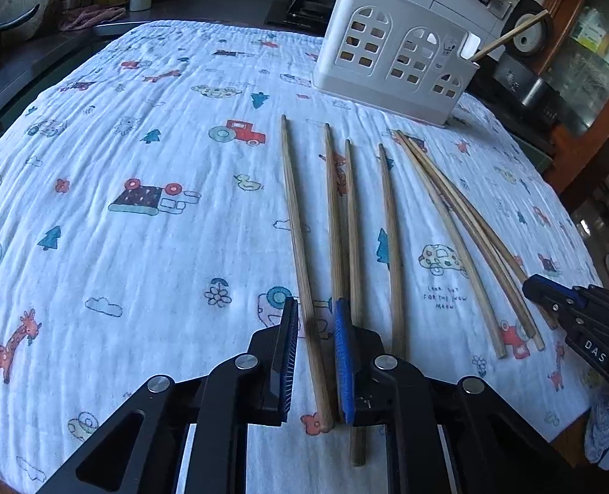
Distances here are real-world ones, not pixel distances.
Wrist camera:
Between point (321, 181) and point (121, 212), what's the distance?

Around 5.5 inches.

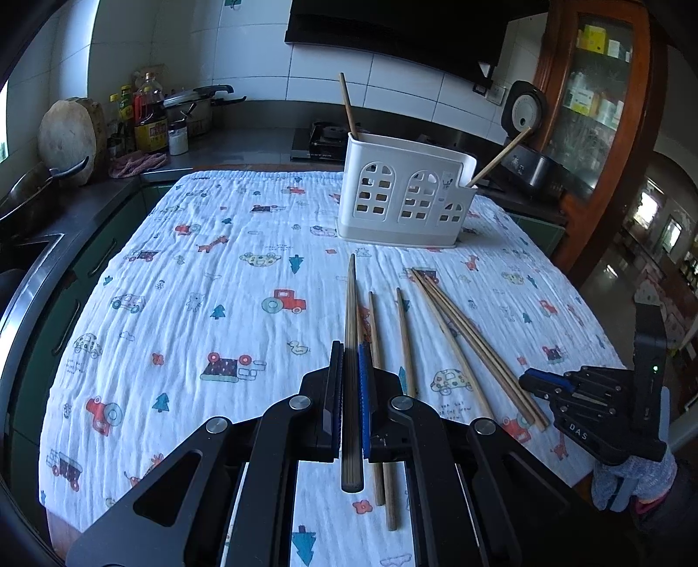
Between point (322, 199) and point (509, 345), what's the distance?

Around 15.0 inches.

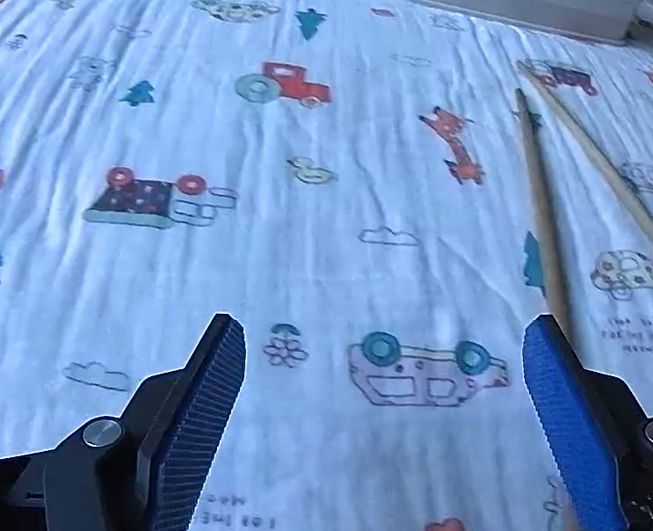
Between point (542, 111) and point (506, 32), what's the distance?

Around 3.3 inches.

